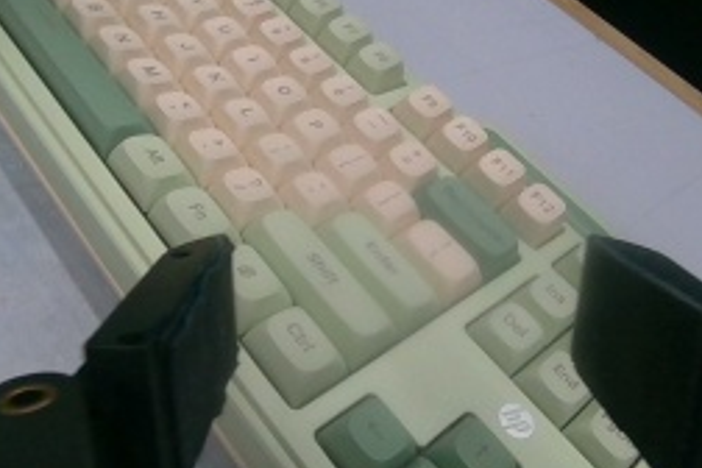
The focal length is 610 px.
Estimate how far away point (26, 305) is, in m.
0.163
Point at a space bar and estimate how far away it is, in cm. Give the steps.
Pixel: (107, 115)
Edges: (25, 55), (65, 24)
Size in the image = √((65 - 25)² + (55 - 24)²) = 51 px
True size ≈ 1.6 cm
Depth = focal length · true size / size in the image = 610 · 1.6 / 51 = 19.1 cm
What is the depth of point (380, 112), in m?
0.215
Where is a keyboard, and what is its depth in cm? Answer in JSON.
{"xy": [213, 110], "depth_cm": 20.1}
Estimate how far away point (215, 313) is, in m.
0.090
